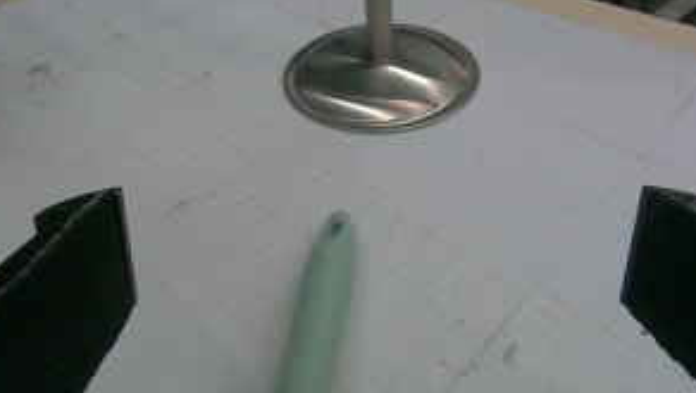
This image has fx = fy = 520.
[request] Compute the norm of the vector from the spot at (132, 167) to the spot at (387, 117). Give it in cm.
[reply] 17.3 centimetres
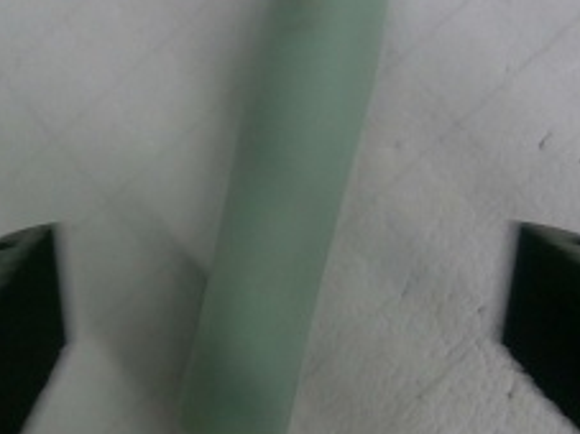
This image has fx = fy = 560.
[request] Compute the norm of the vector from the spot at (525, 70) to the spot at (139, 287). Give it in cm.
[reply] 9.9 centimetres
